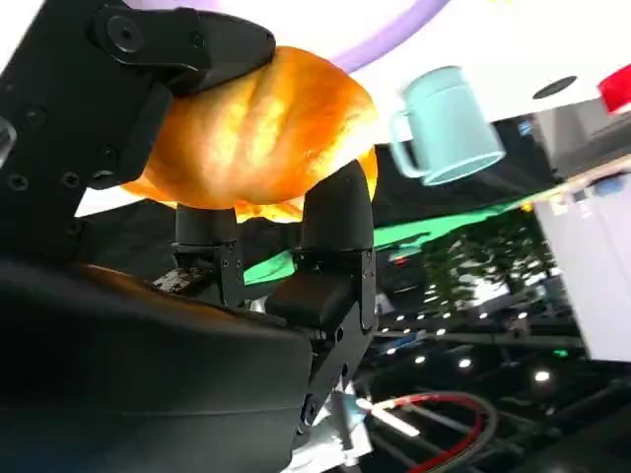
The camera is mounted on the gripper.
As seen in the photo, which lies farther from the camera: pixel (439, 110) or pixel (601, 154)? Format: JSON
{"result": "pixel (601, 154)"}
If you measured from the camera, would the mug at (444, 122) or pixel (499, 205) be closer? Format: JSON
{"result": "mug at (444, 122)"}
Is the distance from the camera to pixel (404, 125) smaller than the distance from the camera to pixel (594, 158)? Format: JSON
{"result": true}
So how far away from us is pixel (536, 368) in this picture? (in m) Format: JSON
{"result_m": 3.90}
